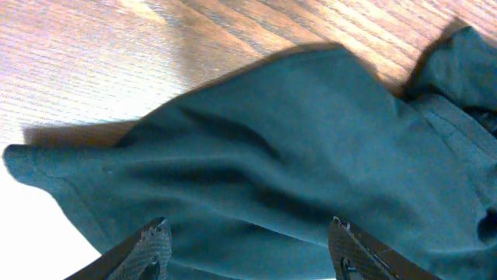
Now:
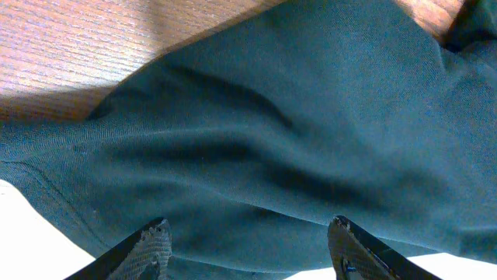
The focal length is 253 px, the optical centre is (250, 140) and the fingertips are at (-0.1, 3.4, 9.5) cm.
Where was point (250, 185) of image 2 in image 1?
[241, 204]
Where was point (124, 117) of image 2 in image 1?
[144, 145]
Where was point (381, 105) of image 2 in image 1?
[350, 142]
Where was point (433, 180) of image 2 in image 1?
[399, 205]
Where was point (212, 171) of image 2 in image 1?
[210, 190]
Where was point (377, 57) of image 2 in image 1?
[344, 104]
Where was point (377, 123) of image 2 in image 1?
[348, 156]
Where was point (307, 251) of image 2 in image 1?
[288, 263]
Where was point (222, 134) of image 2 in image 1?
[220, 160]
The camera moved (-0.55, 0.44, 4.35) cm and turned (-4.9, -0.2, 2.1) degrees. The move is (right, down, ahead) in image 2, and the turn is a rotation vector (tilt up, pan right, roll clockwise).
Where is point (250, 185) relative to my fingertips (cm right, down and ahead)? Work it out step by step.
Match in image 1: (241, 204)
Lens distortion: small
Without the rotation = (241, 204) rotated by (4.9, 0.2, -2.1) degrees = (244, 182)
Parallax in x = 244 − 250 = -6 px, too small to triangulate
Depth ≈ 18.2 cm
Right of the camera = (x − centre x) × depth ÷ focal length = (250 − 250) × 18.2 ÷ 253 = 0.0 cm
Down from the camera = (y − centre y) × depth ÷ focal length = (185 − 140) × 18.2 ÷ 253 = 3.2 cm
Offset = (right, down, depth) − fingertips = (0.0, 3.2, 18.2) − (-0.1, 3.4, 9.5) = (0.1, -0.2, 8.7) cm
Is that point where the fingertips would close? no
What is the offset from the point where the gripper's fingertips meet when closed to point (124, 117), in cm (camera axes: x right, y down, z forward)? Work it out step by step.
Match in image 1: (144, 145)
Lens distortion: small
Without the rotation = (144, 145) rotated by (4.9, 0.2, -2.1) degrees = (145, 127)
Parallax in x = 145 − 124 = 21 px
Pixels from centre = 145 − 250 = -105 px
Depth = (focal length × move right − pixels from centre × move ahead) ÷ parallax = (253 × (-0.55) − (-105) × 4.35) ÷ 21 = (-139.15 − (-456.75)) ÷ 21 = 317.6 ÷ 21 = 15.1 cm
Right of the camera = (x − centre x) × depth ÷ focal length = (124 − 250) × 15.1 ÷ 253 = -7.5 cm
Down from the camera = (y − centre y) × depth ÷ focal length = (117 − 140) × 15.1 ÷ 253 = -1.4 cm
Offset = (right, down, depth) − fingertips = (-7.5, -1.4, 15.1) − (-0.1, 3.4, 9.5) = (-7.4, -4.8, 5.6) cm
Is that point where the fingertips would close? no
